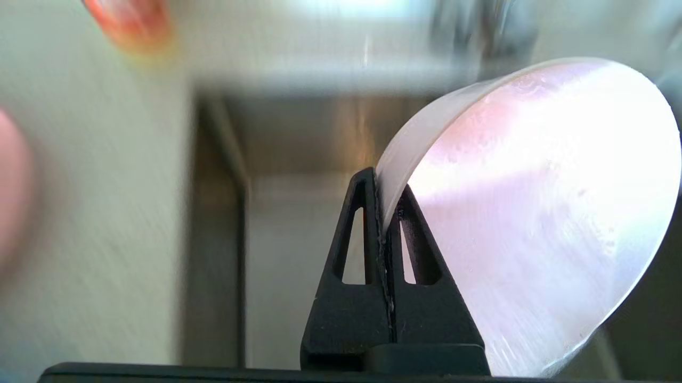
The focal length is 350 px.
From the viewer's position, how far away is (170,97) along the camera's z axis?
28.6 centimetres

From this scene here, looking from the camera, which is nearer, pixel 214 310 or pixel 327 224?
pixel 214 310

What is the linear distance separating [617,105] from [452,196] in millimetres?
76

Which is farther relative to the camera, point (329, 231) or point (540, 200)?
point (329, 231)

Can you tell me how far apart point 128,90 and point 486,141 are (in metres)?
0.28

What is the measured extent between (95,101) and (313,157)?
233 mm

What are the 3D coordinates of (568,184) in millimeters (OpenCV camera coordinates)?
(113, -6, 172)

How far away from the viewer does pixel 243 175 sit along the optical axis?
0.44 m

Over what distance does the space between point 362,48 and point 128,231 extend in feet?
0.83

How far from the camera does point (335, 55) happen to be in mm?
324

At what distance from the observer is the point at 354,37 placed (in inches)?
13.07

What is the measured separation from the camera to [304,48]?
32.1 centimetres

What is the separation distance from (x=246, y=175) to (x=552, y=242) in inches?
14.12

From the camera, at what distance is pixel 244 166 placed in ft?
1.42

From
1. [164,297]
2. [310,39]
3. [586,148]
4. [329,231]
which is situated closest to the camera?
[586,148]

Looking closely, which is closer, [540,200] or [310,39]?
[540,200]

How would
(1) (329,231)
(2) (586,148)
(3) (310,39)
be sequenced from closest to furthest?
1. (2) (586,148)
2. (3) (310,39)
3. (1) (329,231)

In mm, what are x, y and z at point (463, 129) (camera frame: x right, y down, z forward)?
(54, -30, 155)

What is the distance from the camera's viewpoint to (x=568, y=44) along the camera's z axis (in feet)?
1.18

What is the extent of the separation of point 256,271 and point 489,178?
1.105 ft

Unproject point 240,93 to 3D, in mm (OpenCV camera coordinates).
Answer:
(-97, -98, 326)

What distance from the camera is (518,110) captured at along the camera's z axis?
15.4 centimetres

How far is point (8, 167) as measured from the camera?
0.23 metres
